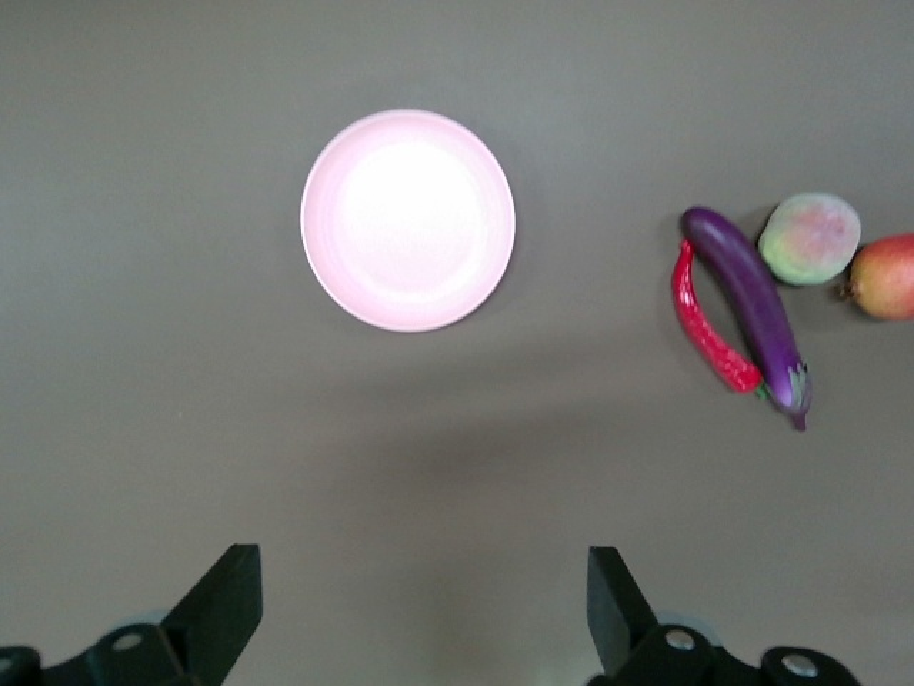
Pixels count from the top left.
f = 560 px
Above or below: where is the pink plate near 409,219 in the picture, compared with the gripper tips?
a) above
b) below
a
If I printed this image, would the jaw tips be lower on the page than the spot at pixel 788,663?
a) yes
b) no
b
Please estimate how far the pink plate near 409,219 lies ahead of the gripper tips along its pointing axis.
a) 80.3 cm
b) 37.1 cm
b
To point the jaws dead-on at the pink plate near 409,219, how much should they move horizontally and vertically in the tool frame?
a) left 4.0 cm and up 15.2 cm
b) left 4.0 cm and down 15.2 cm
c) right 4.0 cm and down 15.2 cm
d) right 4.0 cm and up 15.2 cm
a
